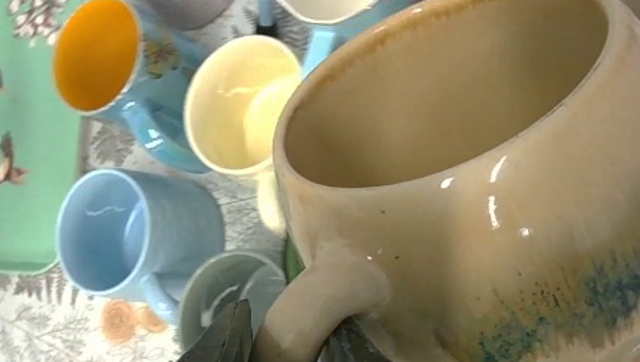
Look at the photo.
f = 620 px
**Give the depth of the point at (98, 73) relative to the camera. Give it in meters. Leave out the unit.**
0.465

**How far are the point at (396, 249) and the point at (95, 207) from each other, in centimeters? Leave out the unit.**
39.8

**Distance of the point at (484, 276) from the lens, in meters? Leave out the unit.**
0.118

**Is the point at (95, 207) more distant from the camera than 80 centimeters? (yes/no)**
no

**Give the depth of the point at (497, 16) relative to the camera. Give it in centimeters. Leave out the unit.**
17.2

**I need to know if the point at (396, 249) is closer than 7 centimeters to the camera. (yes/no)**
no

